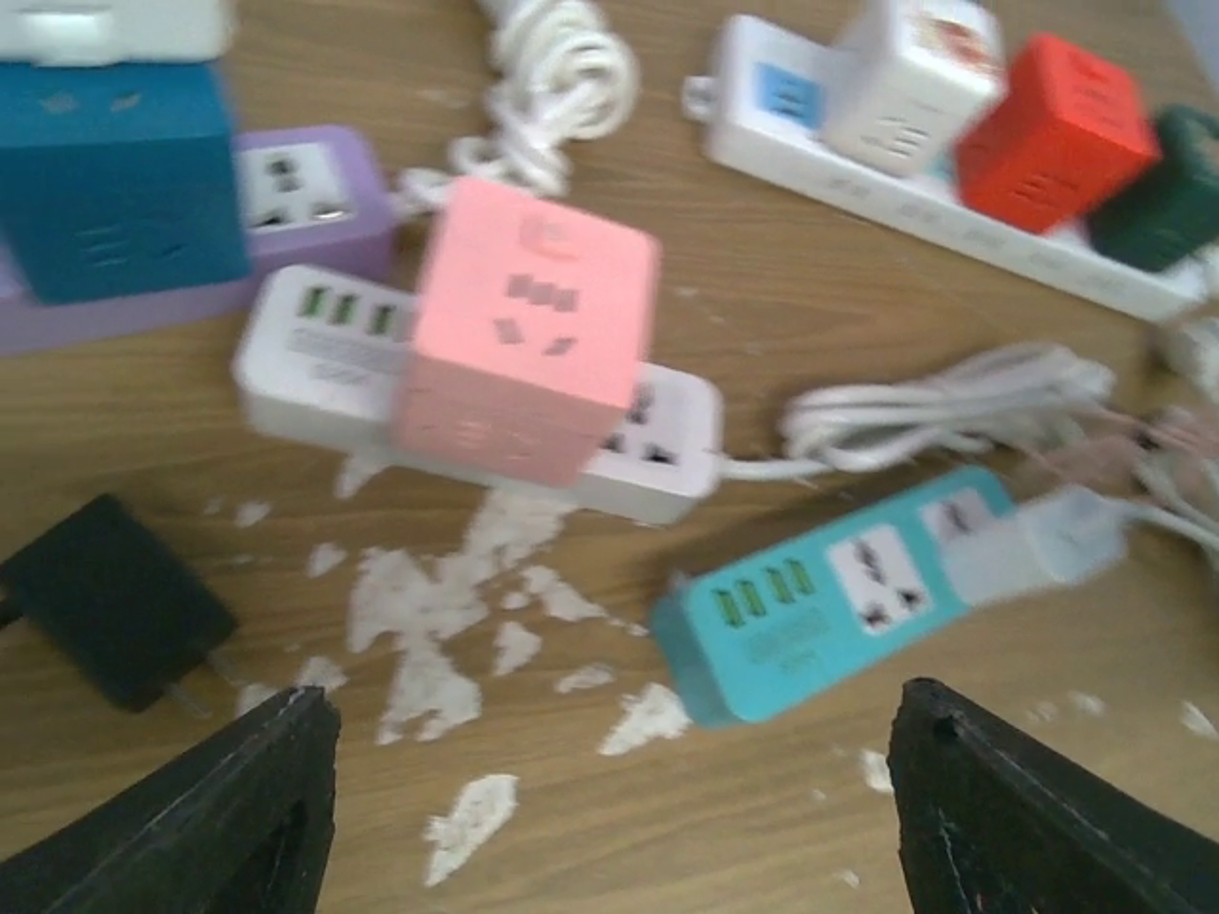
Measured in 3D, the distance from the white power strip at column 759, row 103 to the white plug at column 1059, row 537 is 23.3 cm.
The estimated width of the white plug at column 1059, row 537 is 2.8 cm.
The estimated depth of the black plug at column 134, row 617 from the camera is 19.2 cm.
